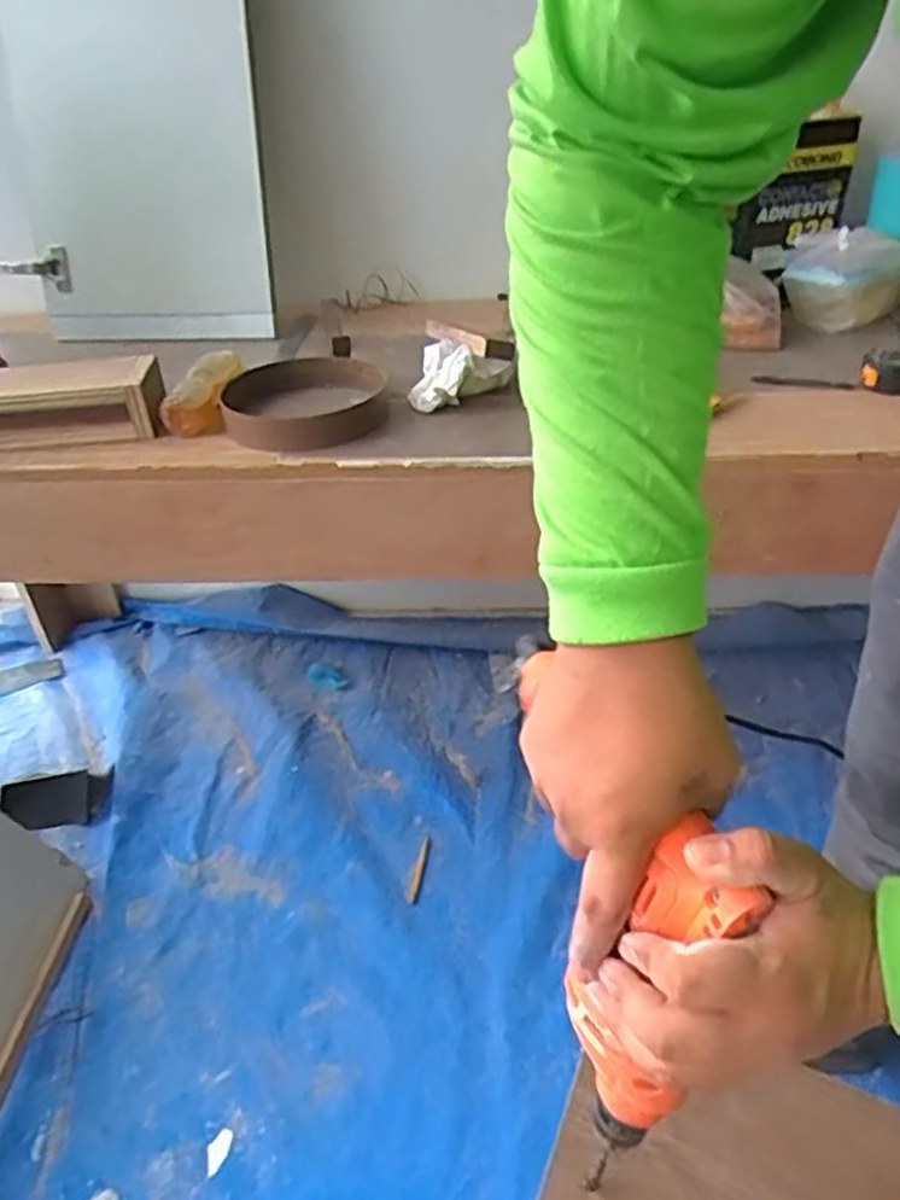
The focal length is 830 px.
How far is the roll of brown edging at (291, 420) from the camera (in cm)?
94.0
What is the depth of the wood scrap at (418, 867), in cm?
117.0
